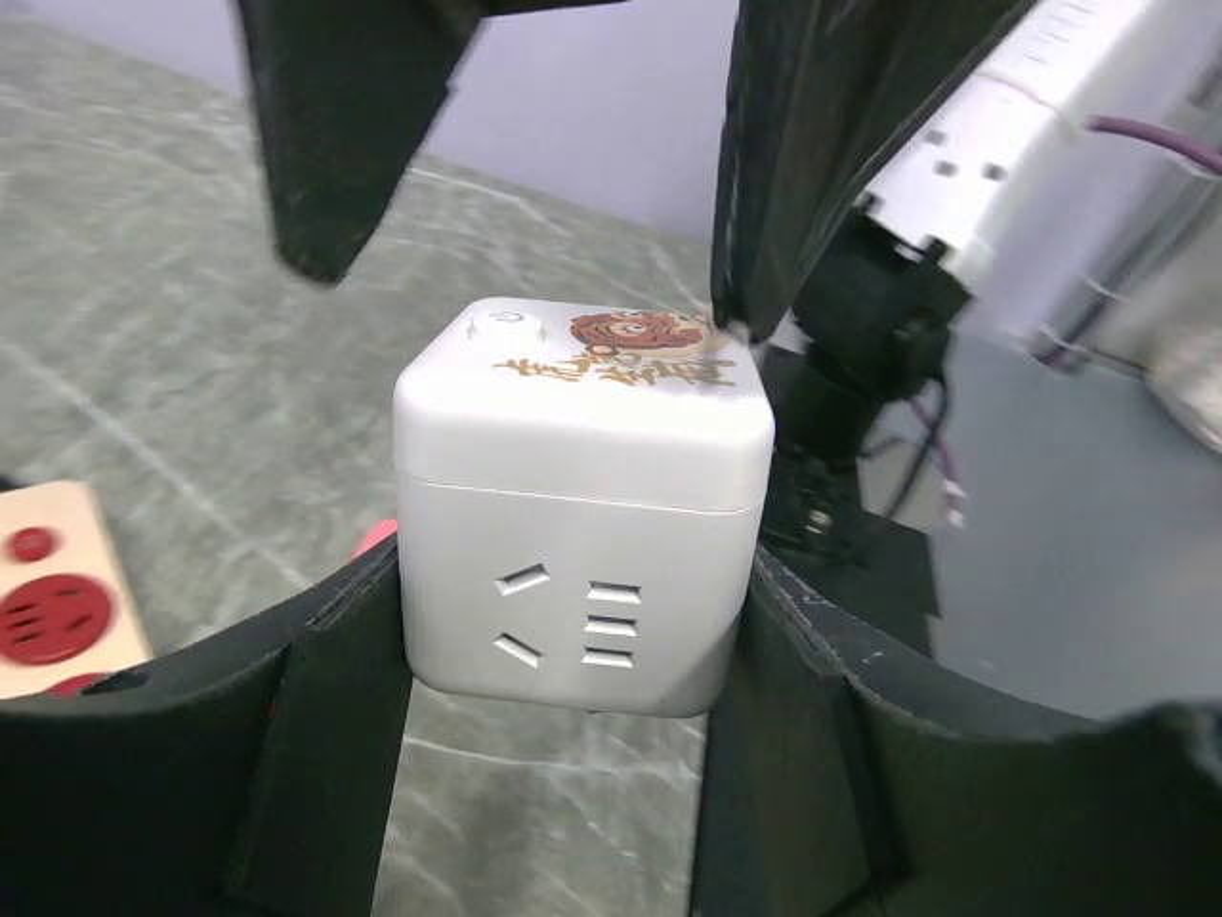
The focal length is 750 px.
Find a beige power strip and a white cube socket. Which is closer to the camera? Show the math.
Beige power strip: pixel (69, 625), depth ~ 25.3 cm
White cube socket: pixel (583, 447), depth ~ 10.4 cm
Comparison: 10.4 < 25.3
Answer: white cube socket
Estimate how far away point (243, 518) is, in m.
0.340
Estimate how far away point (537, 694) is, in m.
0.124
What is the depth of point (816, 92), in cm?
8.5
